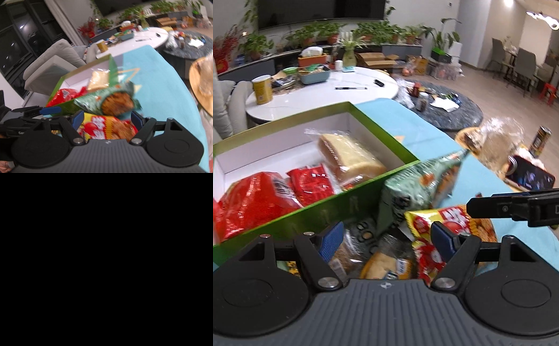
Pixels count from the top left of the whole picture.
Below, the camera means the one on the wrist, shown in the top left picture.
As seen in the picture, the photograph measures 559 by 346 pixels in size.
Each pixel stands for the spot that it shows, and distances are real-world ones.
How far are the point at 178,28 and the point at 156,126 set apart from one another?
2.48 meters

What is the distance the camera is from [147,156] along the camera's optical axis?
0.04m

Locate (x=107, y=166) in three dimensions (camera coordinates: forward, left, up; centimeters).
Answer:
(3.4, 0.0, -3.5)

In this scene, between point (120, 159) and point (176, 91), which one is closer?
point (120, 159)

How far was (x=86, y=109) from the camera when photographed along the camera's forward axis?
20.5 centimetres

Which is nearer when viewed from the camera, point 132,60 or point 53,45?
point 132,60

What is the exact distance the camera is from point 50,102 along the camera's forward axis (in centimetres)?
29.6

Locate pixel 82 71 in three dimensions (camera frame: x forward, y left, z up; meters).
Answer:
(0.427, 0.113, 0.078)

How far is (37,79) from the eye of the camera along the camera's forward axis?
23.74 inches

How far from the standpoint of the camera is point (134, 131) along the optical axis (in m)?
0.15

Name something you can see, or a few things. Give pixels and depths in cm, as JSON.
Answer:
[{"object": "yellow packet", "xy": [106, 127], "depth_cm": 16.1}]

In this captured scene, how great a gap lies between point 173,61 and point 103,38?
6.322 ft

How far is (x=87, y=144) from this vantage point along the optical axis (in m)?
0.05

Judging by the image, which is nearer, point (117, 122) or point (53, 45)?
point (117, 122)

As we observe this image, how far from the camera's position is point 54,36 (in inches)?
68.79

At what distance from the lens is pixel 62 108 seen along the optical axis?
0.28 meters

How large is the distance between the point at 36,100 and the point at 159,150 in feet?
4.53

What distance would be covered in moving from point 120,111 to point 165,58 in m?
0.70
